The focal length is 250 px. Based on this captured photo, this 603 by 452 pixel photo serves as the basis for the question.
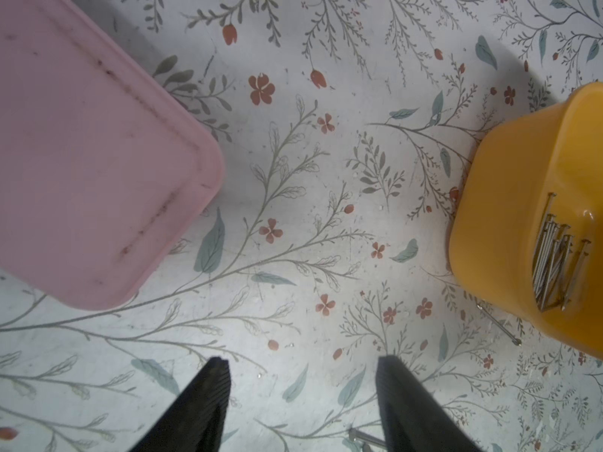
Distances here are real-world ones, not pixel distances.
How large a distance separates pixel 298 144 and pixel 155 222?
0.306ft

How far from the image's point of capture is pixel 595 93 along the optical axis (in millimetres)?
170

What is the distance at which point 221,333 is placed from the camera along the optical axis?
0.493 ft

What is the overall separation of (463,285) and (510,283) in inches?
1.92

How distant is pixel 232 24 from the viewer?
0.14 m

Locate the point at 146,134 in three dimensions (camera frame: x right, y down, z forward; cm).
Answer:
(-6.5, -3.6, 10.5)

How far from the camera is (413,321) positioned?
0.21m

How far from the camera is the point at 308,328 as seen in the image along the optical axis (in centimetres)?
17.1

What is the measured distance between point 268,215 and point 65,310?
11.0 cm

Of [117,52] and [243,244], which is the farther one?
[243,244]

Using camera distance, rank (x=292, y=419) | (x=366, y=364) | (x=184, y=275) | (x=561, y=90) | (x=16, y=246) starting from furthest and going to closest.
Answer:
(x=561, y=90) → (x=366, y=364) → (x=292, y=419) → (x=184, y=275) → (x=16, y=246)

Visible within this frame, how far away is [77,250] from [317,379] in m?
0.15

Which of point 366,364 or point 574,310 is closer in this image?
point 366,364

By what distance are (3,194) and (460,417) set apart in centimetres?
33.9

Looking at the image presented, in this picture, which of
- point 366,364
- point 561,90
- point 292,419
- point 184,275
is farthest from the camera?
point 561,90

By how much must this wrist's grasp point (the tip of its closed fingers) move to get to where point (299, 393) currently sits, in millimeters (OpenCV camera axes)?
(-1, 56, 76)

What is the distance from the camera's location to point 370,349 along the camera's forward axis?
7.55 inches

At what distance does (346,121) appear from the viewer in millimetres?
173

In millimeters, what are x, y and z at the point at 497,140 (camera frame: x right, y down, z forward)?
(153, -63, 199)

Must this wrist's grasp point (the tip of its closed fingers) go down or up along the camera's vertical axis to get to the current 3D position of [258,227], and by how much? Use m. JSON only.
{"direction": "up", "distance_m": 0.049}

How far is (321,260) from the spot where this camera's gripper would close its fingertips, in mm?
83

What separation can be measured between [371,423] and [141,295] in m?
0.19

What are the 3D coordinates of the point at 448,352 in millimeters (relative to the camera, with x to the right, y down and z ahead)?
(129, 104, 224)

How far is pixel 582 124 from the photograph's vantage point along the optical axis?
0.20m

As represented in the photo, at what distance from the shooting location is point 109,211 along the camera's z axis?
0.332ft

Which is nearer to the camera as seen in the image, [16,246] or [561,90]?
[16,246]

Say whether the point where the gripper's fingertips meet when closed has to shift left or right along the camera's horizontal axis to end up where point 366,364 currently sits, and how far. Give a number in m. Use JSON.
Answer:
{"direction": "right", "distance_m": 0.049}
